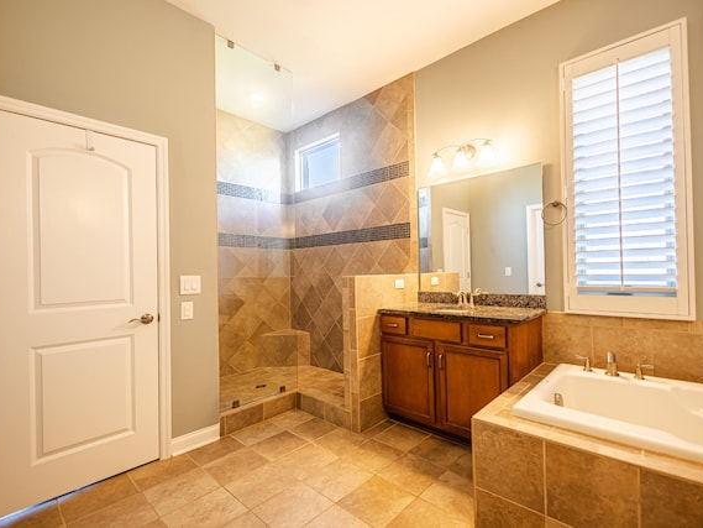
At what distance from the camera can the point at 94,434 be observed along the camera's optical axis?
201 centimetres

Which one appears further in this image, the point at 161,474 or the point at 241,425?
the point at 241,425

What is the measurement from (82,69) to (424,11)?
2.26 meters

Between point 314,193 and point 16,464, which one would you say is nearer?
point 16,464

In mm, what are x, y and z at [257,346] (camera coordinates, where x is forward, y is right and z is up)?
(3323, -920, -814)

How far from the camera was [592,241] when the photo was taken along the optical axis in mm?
2151

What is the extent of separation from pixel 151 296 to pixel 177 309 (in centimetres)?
19

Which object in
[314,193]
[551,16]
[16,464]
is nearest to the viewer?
[16,464]

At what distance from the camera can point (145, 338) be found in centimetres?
220

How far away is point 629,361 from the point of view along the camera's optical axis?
202cm

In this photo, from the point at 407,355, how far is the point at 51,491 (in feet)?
7.29

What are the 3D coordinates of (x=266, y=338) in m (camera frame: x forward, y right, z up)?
(3.46, -0.87, -0.76)

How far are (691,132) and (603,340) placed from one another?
1.29m

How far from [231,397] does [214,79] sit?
8.24ft

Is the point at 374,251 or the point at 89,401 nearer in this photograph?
the point at 89,401

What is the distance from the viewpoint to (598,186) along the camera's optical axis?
6.94 ft

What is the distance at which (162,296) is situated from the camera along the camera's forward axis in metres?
2.27

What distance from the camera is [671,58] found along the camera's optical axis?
1.85 metres

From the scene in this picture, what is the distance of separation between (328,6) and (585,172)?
6.99 feet

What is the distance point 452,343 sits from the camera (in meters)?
2.29

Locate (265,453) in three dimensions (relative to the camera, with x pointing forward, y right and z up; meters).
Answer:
(2.29, -0.58, -1.28)

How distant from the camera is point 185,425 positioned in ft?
7.78

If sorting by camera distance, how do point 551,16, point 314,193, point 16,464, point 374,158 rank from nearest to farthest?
point 16,464
point 551,16
point 374,158
point 314,193
